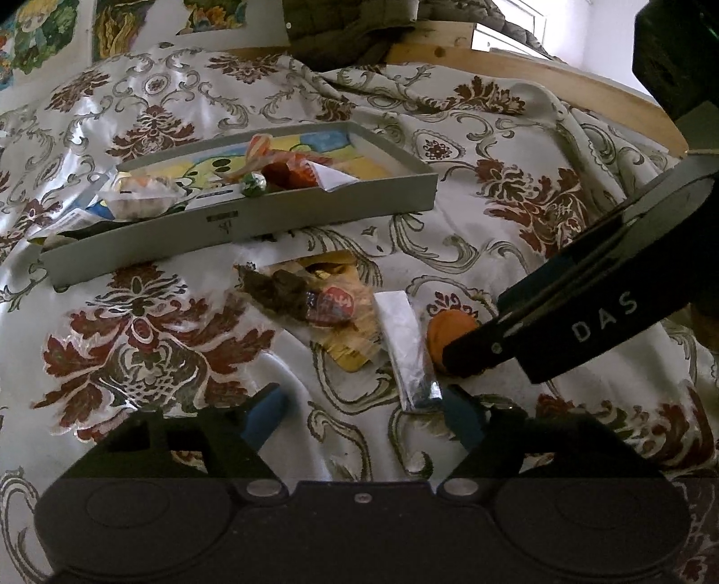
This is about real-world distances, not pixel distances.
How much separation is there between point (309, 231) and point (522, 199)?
23.8 cm

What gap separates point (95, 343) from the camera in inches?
6.30

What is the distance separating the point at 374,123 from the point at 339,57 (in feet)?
1.265

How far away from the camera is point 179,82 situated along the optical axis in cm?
48.5

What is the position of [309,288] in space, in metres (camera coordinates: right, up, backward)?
(-0.034, 0.014, -0.207)

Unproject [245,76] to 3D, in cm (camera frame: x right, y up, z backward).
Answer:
(-24.8, 48.9, -54.2)

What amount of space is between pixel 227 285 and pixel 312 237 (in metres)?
0.079

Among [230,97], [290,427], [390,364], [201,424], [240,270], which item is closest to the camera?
[201,424]

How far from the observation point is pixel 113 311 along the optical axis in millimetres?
177

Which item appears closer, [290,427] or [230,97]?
[290,427]

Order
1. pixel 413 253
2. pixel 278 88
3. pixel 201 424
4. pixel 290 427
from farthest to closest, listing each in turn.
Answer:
pixel 278 88, pixel 413 253, pixel 290 427, pixel 201 424

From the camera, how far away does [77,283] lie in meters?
0.201

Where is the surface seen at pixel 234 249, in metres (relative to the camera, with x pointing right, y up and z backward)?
(-0.099, 0.047, -0.241)

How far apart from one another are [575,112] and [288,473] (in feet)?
1.508

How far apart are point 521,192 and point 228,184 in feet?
0.997

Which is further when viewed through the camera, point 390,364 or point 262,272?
point 262,272

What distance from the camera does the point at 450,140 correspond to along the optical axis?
405 millimetres

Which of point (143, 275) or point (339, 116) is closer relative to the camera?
point (143, 275)

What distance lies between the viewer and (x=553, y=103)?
312mm

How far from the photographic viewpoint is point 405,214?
288 millimetres

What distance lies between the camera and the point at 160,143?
0.436 m

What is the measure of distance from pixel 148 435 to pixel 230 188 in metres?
0.209

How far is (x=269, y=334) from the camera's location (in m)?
0.190
